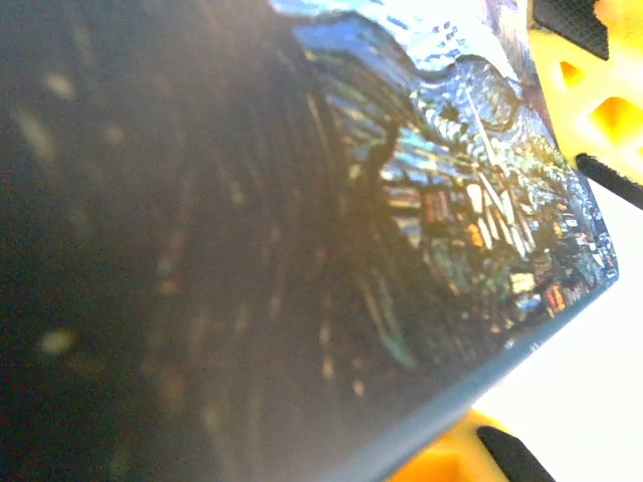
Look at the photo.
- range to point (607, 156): 85 mm
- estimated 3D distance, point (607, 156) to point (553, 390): 199 mm
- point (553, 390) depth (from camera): 234 mm
